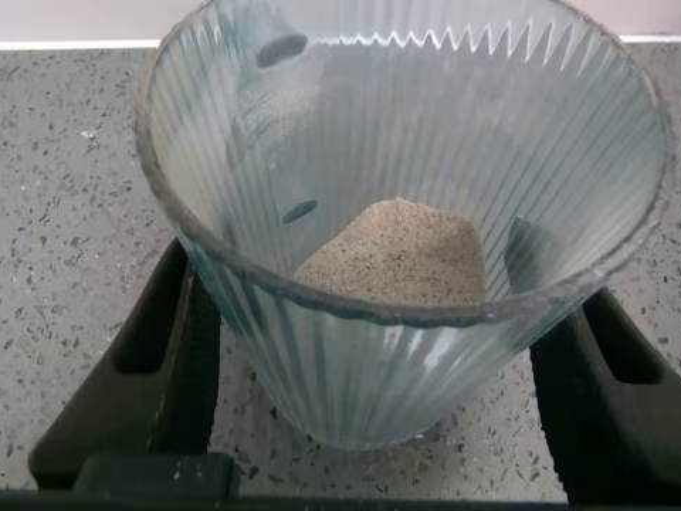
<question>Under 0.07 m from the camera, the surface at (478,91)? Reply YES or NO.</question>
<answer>NO.</answer>
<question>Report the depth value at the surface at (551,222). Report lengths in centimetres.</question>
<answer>11 cm.</answer>
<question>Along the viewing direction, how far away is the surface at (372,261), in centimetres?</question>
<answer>17 cm.</answer>
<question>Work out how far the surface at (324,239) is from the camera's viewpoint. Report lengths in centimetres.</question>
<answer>17 cm.</answer>
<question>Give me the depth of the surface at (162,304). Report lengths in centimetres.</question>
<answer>9 cm.</answer>
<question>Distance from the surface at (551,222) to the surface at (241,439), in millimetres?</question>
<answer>117 mm.</answer>
